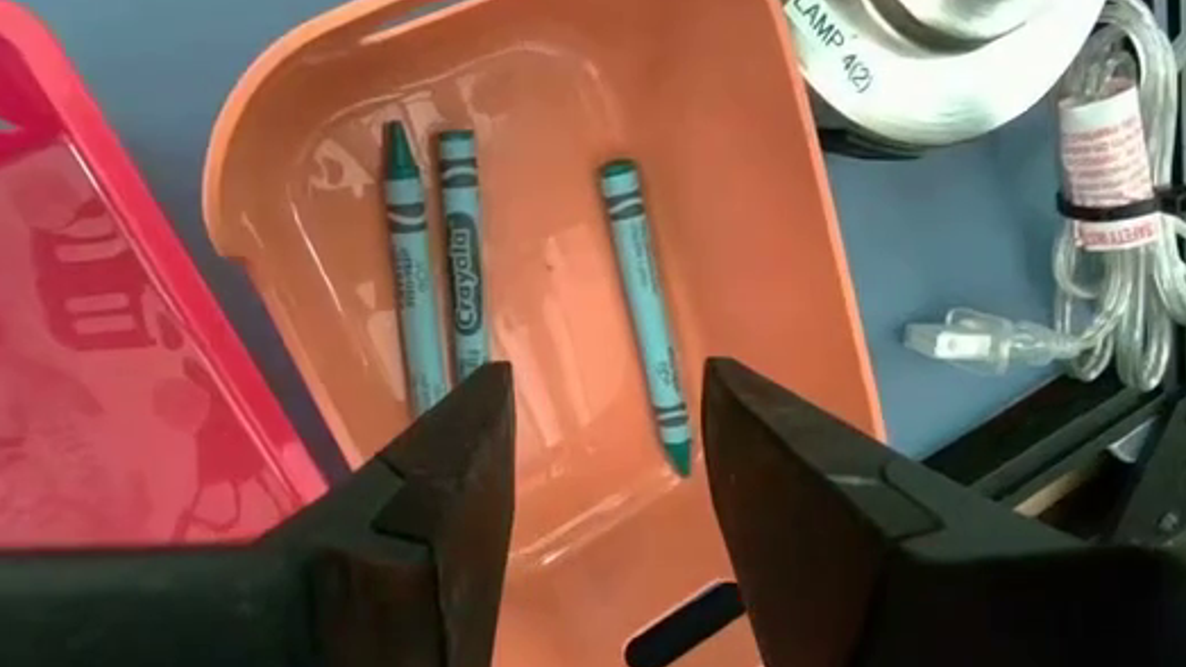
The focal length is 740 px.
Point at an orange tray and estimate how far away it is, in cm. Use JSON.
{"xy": [722, 146], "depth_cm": 15.9}
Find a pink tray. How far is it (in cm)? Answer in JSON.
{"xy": [17, 307], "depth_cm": 14.8}
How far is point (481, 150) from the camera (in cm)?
17.5
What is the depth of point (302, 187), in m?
0.162
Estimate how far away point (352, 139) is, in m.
0.164
